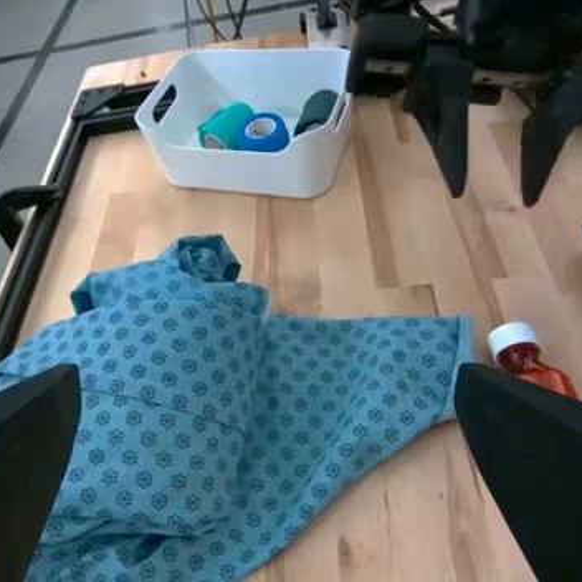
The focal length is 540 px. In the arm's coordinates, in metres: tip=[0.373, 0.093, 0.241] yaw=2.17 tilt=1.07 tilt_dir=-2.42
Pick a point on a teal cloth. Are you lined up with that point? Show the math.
Teal cloth: pixel (235, 399)
Where the gripper would land if lowered vertically: below the image
Gap right in the image ≈ -0.050 m
Gap up in the image ≈ 0.110 m
Image right, in the arm's axes = (cos(yaw), sin(yaw)) = (cos(2.17), sin(2.17)) = (-0.564, 0.826)
Image up, in the arm's axes = (-sin(yaw), cos(yaw)) = (-0.826, -0.564)
Move = gap right × image right + gap up × image up = -0.050 × (-0.564, 0.826) + 0.110 × (-0.826, -0.564) = (-0.063, -0.103) m
New position = tip + move = (0.373, 0.093) + (-0.063, -0.103) = (0.310, -0.010) m
Length of the move = √((-0.063)² + (-0.103)²) = 0.121 m
Lined up (within 0.02 m)? 0.121 ≥ 0.02, so no
